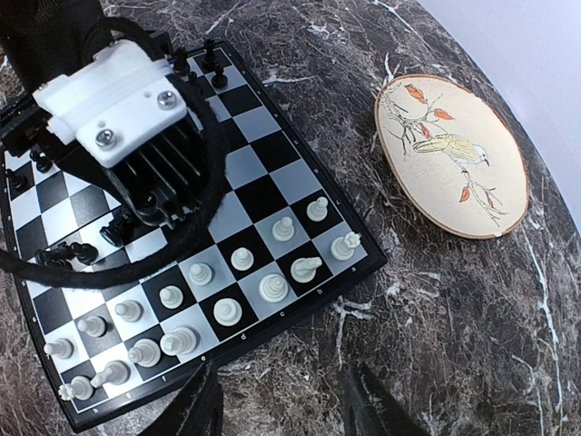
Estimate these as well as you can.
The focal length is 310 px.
**Compute the depth of the bench seen at (437, 317) in camera coordinates.**
24 centimeters

**Find the distance between the bench seen at (437, 317) and the point at (106, 280).**
25 centimeters

**camera to the point at (495, 120) distance pls**
30 centimeters

**depth from camera for the point at (386, 190)**
28 centimeters

**Ranking the point at (106, 280) and the point at (129, 334) by distance from the camera, which comes out farther?**
the point at (129, 334)

